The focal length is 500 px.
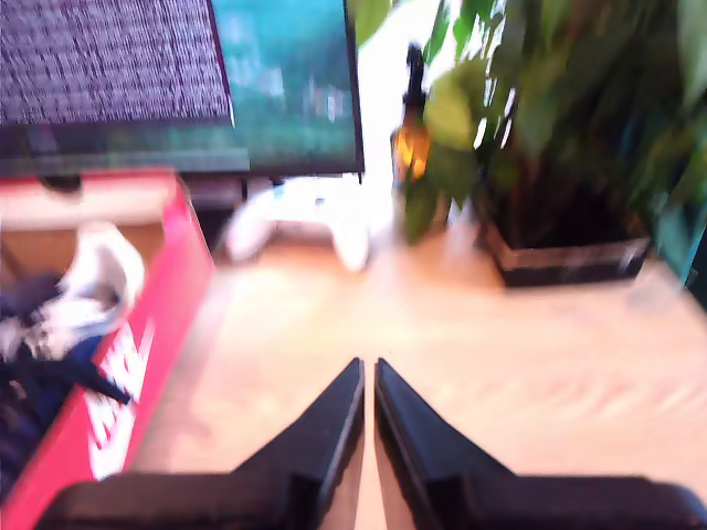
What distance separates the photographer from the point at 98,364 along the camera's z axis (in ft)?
1.02

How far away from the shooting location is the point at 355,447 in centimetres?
10.9

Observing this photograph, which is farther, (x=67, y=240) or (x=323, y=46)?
(x=67, y=240)

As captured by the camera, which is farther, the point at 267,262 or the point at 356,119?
the point at 267,262

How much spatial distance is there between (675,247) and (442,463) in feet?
1.59

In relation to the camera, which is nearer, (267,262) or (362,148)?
(362,148)

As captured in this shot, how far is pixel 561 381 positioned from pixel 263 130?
0.30m

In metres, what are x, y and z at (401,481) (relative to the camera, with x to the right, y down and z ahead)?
(0.007, 0.039, 0.089)

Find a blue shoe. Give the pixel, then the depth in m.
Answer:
(84, 351), 0.314 m

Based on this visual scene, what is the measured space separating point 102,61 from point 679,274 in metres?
0.53

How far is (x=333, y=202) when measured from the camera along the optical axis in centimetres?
53.2

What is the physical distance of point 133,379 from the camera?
348mm

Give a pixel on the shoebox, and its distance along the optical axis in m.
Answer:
(149, 343), 0.372 m

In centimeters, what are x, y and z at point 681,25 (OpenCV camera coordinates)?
(20.0, -14.9, 31.3)

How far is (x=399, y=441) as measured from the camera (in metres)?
0.09

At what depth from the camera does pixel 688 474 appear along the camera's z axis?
1.008 ft

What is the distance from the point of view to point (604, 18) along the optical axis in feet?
1.06

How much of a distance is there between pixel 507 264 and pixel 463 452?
0.37m

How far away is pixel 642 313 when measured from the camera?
42.3 cm
